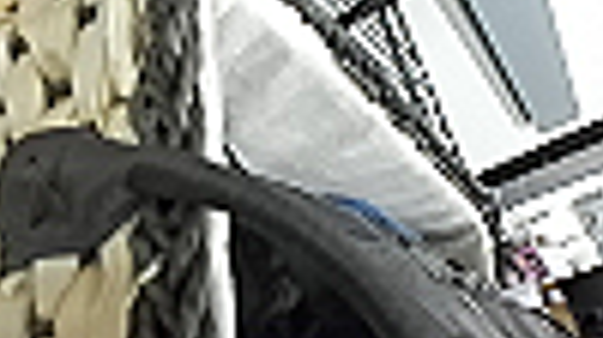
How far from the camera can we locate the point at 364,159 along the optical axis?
288 mm

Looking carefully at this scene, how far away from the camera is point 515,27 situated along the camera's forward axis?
958 millimetres

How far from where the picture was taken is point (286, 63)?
8.06 inches

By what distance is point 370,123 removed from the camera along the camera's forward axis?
25.8cm

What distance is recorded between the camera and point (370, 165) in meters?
0.295

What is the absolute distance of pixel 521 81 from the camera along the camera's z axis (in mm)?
1125

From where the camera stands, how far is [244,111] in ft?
0.749

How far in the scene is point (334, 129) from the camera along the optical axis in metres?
0.256

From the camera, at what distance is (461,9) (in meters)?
0.878
